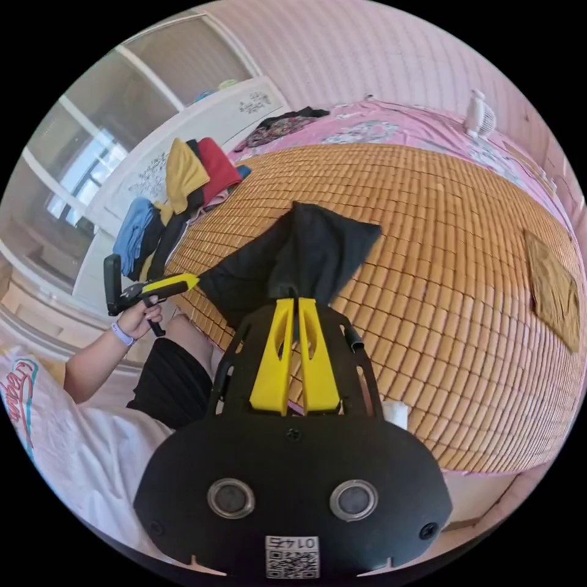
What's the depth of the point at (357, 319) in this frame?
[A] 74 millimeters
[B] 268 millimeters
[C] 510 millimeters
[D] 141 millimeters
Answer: B
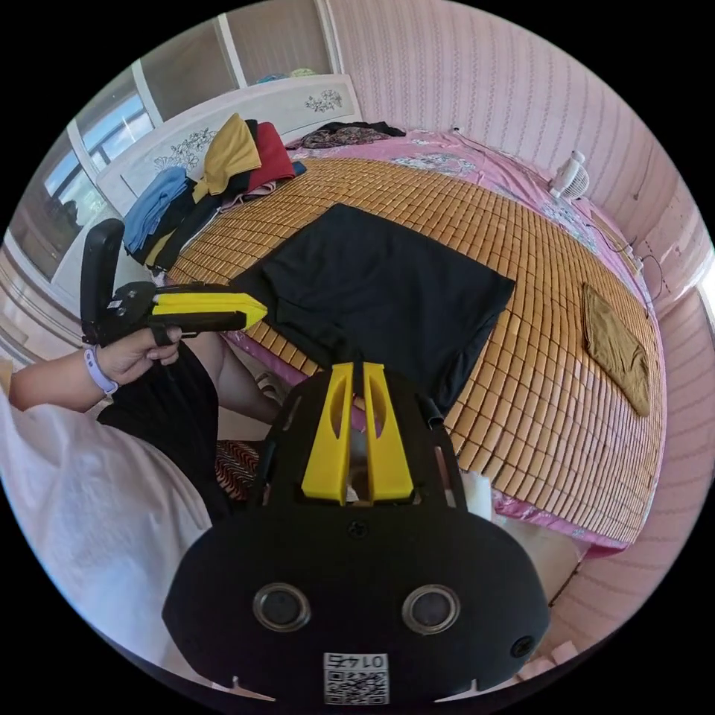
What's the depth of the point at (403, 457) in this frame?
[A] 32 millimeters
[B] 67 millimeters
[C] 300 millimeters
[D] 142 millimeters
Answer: B
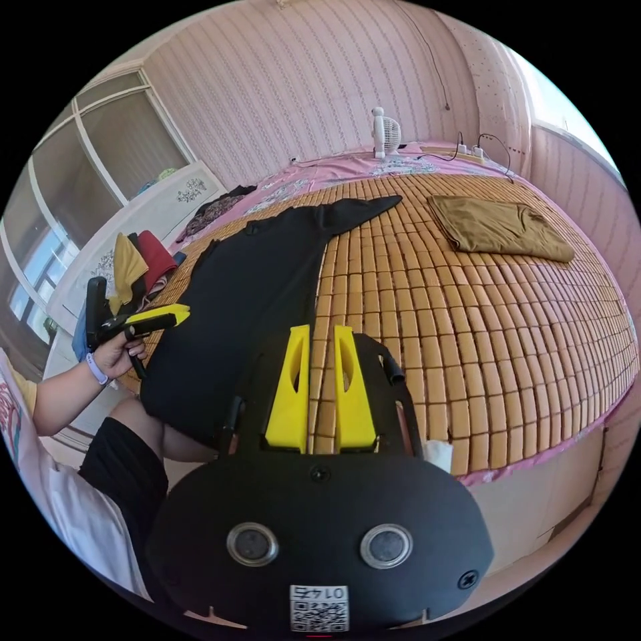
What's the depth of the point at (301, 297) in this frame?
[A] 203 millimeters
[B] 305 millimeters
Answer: B
